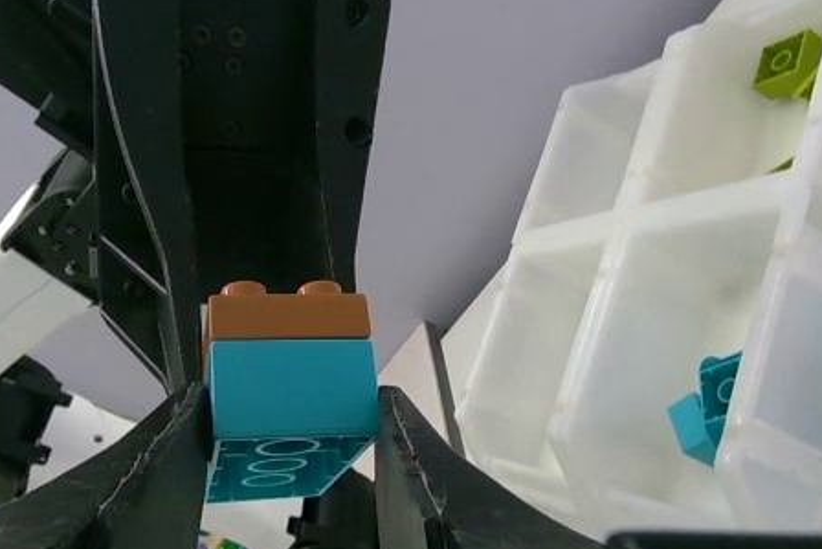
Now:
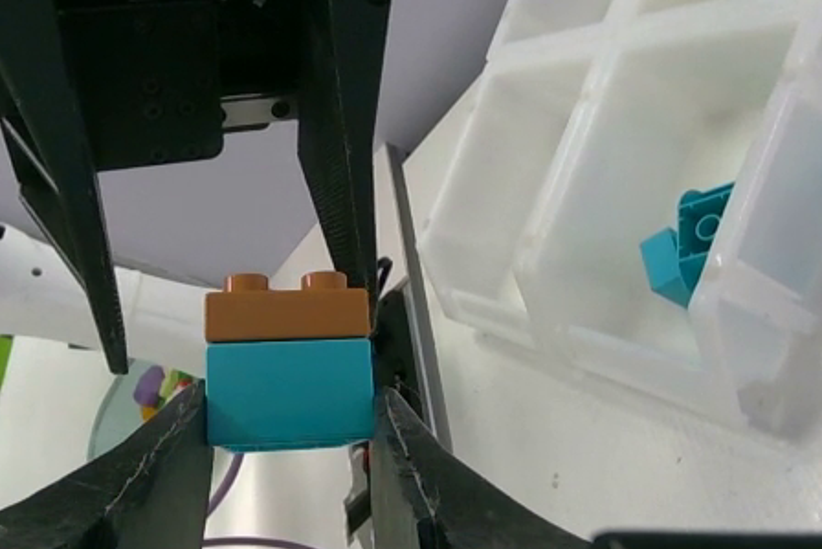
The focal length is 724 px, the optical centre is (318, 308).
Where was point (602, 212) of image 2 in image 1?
[628, 379]
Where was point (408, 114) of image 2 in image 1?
[446, 297]
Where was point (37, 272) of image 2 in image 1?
[99, 439]
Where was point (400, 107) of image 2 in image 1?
[436, 288]
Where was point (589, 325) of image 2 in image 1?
[627, 490]
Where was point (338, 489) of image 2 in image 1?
out of view
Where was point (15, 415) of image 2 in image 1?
out of view
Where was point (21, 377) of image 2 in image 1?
out of view
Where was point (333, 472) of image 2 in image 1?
out of view
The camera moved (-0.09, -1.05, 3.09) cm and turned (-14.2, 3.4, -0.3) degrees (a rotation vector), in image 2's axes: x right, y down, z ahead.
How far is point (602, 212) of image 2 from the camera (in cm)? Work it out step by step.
Match in image 1: (628, 379)
Lens distortion: small
Corrected for the turn = (628, 379) rotated by (14.2, -3.4, 0.3) degrees = (580, 200)
Parallax in x = 580 - 602 = -22 px
Pixels from centre = 580 - 318 = 262 px
Depth = (focal length · move right - pixels from centre · move ahead) / parallax = (724 · (-0.09) - 262 · 3.09) / (-22) = (-65.16 - 809.58) / (-22) = -874.74 / (-22) = 39.8 cm
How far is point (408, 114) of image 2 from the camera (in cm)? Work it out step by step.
Match in image 1: (446, 297)
Lens distortion: small
Corrected for the turn = (446, 297) rotated by (14.2, -3.4, 0.3) degrees = (406, 115)
Parallax in x = 406 - 408 = -2 px, too small to triangulate
Depth by eye ≈ 75.3 cm
